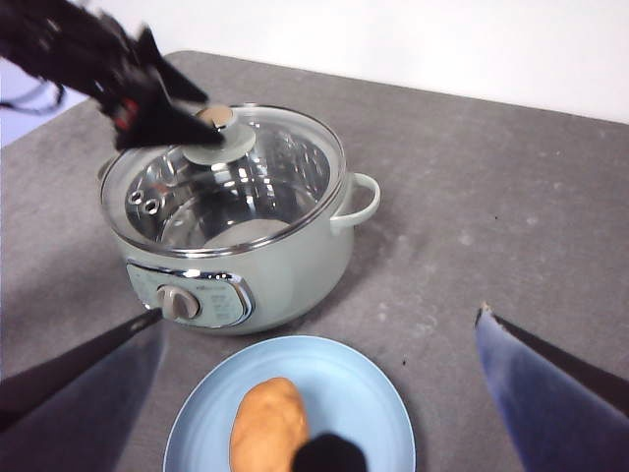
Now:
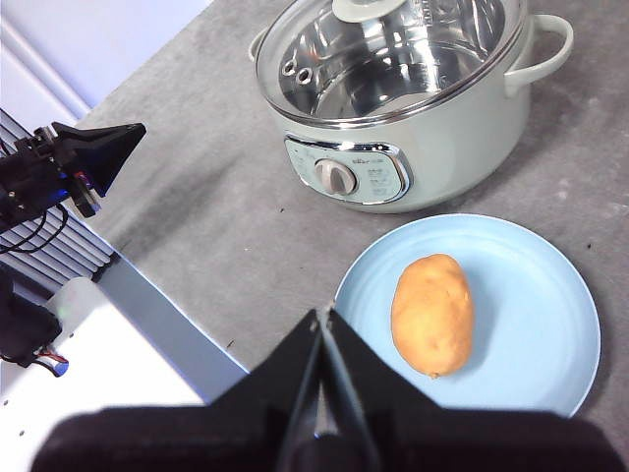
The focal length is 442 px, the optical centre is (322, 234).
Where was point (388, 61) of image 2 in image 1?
[235, 192]
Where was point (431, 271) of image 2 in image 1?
[270, 397]
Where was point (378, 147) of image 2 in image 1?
[222, 275]
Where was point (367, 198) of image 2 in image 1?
[210, 322]
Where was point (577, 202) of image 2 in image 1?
[393, 323]
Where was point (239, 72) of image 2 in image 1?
[83, 185]
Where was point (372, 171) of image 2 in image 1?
[216, 297]
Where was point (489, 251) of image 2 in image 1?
[324, 370]
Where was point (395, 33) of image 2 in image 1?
[241, 170]
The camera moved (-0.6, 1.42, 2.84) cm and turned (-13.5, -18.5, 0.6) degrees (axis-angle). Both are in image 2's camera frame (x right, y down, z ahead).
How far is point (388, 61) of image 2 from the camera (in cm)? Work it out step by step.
In image 1: (235, 192)
Lens distortion: small
With the camera's turn undone = (235, 192) rotated by (13.5, 18.5, -0.6) degrees = (378, 83)
Parallax in y = 83 − 61 = 22 px
Pixels from centre = 83 − 234 = -151 px
Depth = (focal length × move down − pixels from centre × move ahead) ÷ parallax = (442 × 1.42 − (-151) × 2.84) ÷ 22 = (627.64 − (-428.84)) ÷ 22 = 1056.48 ÷ 22 = 48.0 cm
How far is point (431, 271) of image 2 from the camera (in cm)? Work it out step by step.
In image 1: (270, 397)
Lens distortion: small
With the camera's turn undone = (270, 397) rotated by (13.5, 18.5, -0.6) degrees = (415, 287)
Parallax in x = 415 − 431 = -16 px
Pixels from centre = 415 − 322 = 93 px
Depth = (focal length × move right − pixels from centre × move ahead) ÷ parallax = (442 × (-0.6) − 93 × 2.84) ÷ (-16) = (-265.2 − 264.12) ÷ (-16) = -529.32 ÷ (-16) = 33.1 cm
